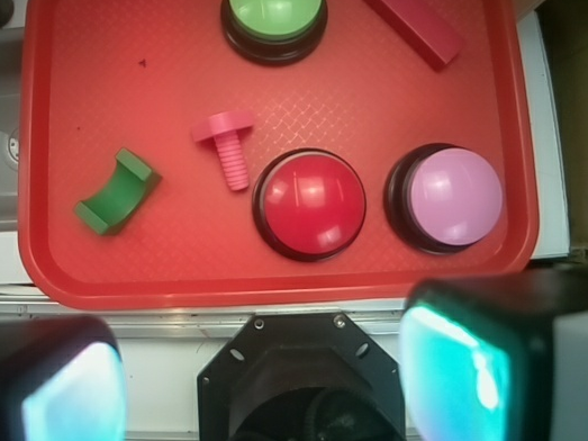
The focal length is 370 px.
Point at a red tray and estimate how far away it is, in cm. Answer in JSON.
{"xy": [59, 270], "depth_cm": 28.9}
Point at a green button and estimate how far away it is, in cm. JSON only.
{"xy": [273, 0], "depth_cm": 28.6}
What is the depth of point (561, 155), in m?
0.309
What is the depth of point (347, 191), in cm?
27.0
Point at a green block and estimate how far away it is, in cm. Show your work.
Pixel: (117, 192)
Edge pixels: (91, 227), (143, 161)
Span in the image = sqrt((143 - 91)^2 + (227 - 161)^2) = 84 px
True span: about 6.1 cm
Depth = focal length * true span / span in the image = 370 * 6.1 / 84 = 26.9 cm
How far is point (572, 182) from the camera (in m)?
0.304
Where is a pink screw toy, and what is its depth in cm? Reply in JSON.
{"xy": [227, 144], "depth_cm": 28.0}
